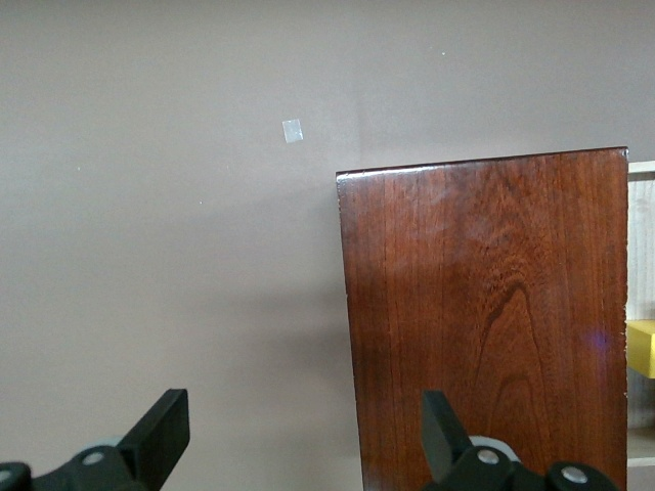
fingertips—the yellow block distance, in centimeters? Approx. 43 cm.
